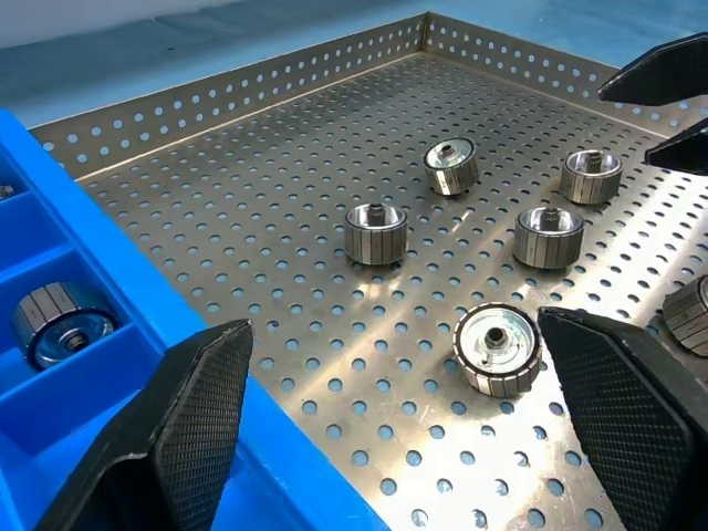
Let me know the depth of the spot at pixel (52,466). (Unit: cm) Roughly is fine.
I'd estimate 16 cm.

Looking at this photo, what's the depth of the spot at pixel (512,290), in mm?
Maybe 255 mm.

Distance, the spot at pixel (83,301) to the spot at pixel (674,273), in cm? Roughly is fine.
Close to 31 cm.

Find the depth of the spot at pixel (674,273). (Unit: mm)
Around 261 mm.

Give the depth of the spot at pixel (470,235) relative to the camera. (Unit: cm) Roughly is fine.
The spot at pixel (470,235) sits about 29 cm away.

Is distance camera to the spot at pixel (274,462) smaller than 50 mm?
No.

